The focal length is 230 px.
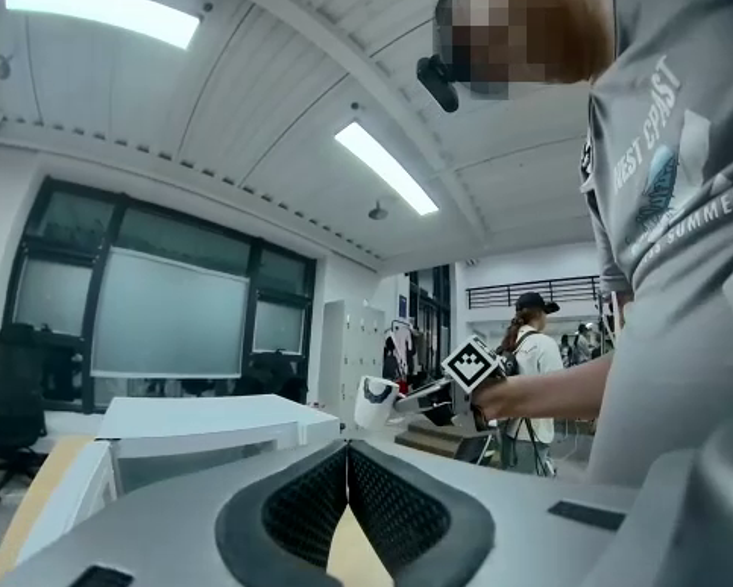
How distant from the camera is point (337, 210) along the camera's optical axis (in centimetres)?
290.5

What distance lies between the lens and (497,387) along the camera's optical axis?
32.6cm

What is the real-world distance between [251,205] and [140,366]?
217.3cm

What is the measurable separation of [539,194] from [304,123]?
8.179 ft

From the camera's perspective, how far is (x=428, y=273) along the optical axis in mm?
6414

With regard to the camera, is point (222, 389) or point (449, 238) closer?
point (222, 389)

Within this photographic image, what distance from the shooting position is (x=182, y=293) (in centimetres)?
214.1

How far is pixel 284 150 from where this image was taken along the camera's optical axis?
194.2cm

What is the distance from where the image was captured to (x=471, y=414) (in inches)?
13.13

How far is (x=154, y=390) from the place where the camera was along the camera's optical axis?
1.711 m

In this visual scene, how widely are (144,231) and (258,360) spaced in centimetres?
222.8

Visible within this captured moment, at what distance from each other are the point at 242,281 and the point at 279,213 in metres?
1.005

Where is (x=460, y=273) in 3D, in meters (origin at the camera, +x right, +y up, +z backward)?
(2.894, 0.646, -6.944)

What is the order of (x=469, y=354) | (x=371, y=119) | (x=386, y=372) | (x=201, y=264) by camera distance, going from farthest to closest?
(x=386, y=372) > (x=201, y=264) > (x=371, y=119) > (x=469, y=354)

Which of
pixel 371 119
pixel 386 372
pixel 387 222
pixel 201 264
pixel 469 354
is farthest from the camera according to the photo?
pixel 386 372

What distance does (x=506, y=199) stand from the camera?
2.429 metres

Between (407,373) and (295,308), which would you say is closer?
(295,308)

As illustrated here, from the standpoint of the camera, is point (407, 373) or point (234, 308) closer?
point (234, 308)

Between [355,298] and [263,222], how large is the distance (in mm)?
1868

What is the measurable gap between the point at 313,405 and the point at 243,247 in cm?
231.1

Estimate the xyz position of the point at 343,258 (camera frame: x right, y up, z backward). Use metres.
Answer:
(-0.365, 0.573, -3.739)

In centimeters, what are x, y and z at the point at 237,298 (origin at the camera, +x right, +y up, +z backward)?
(-162.1, -2.5, -264.9)

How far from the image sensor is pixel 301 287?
137.38 inches
